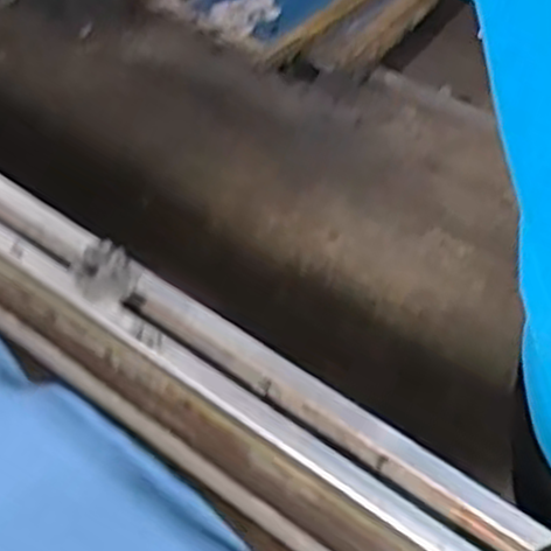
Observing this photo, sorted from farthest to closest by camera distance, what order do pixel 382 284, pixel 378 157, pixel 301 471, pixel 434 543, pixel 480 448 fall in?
pixel 378 157 > pixel 382 284 > pixel 480 448 > pixel 301 471 > pixel 434 543

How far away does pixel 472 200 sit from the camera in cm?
183.5

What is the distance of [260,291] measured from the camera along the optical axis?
1839 millimetres

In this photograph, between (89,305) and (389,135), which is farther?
(389,135)

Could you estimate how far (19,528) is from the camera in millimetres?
613

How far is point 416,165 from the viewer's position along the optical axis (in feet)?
6.378

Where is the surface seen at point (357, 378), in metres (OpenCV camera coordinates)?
(0.143, 0.178, 1.614)

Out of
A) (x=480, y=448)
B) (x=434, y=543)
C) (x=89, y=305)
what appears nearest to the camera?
(x=434, y=543)

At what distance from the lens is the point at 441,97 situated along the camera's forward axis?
197.3cm

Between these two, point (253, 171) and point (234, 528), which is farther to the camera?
point (253, 171)

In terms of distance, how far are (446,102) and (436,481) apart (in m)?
1.545

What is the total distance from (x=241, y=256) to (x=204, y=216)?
133 mm

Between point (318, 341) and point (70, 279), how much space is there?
1.030 metres

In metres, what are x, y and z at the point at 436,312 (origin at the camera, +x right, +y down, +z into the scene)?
(0.292, 0.068, 1.680)

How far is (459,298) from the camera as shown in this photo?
1.687 m

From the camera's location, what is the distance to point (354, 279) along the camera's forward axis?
1.794 metres

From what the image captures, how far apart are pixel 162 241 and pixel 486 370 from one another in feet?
2.390

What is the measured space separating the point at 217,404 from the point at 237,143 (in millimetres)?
1544

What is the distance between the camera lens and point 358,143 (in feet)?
6.720

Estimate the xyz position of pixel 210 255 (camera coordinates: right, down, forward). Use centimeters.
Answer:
(-12.9, -4.2, 190.2)

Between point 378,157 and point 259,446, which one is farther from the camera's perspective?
point 378,157

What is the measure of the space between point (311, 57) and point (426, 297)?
0.613 metres

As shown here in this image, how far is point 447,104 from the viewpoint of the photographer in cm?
199.4
